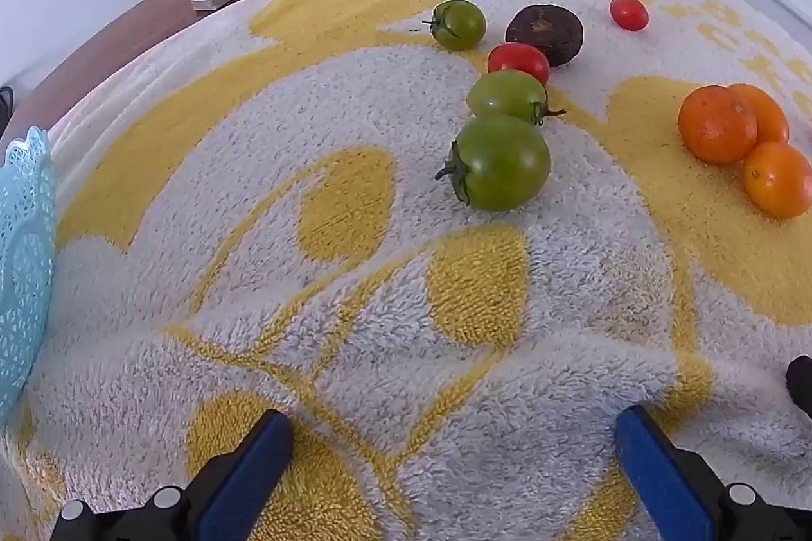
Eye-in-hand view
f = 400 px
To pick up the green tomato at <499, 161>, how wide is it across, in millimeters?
32 millimeters.
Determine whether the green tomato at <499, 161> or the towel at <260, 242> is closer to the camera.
The green tomato.
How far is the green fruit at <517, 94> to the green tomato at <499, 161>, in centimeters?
4.4 centimeters.
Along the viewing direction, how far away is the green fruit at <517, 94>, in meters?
0.137 meters.
